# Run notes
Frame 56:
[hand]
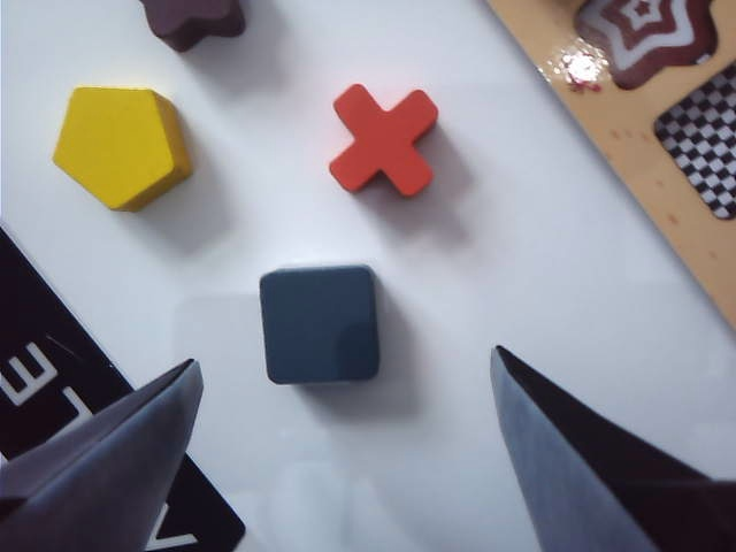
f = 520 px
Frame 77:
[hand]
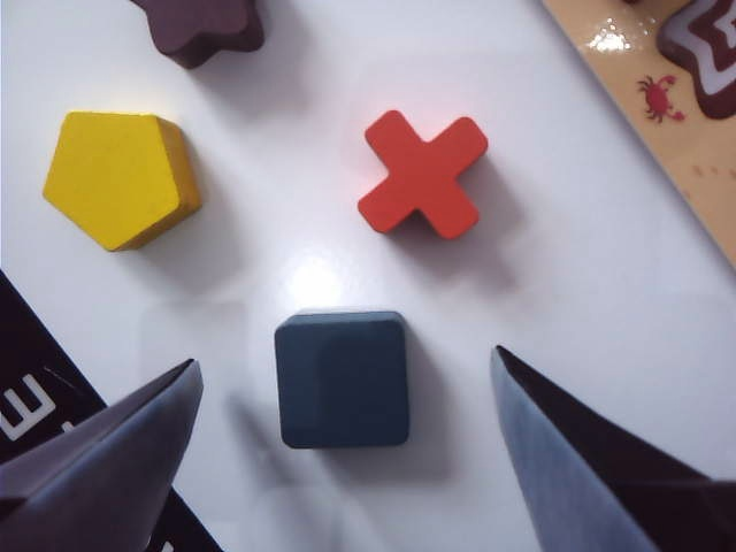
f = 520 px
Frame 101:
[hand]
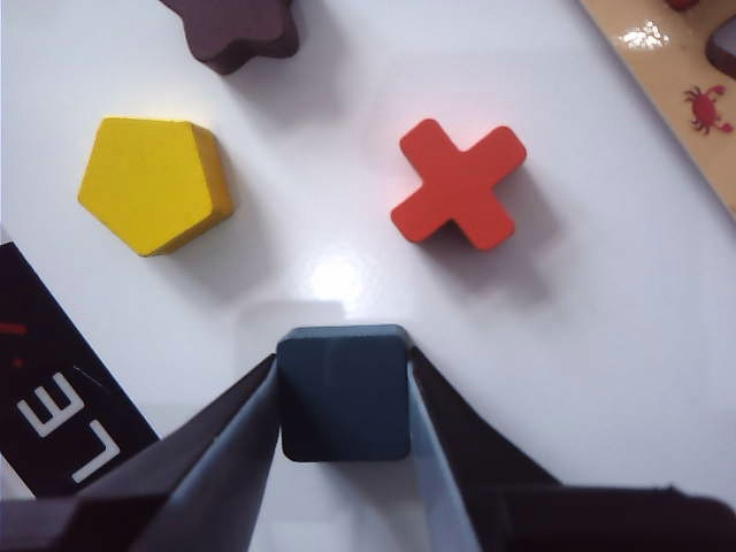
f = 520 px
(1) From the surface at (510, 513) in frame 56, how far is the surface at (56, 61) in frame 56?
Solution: approx. 19.7 cm
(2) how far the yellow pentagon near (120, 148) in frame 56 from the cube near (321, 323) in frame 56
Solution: approx. 7.5 cm
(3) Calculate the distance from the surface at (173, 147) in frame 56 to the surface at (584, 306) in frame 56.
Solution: approx. 13.0 cm
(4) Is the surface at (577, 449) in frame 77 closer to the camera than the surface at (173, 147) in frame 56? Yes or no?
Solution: yes
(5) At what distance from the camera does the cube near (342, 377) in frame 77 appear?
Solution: approx. 12.9 cm
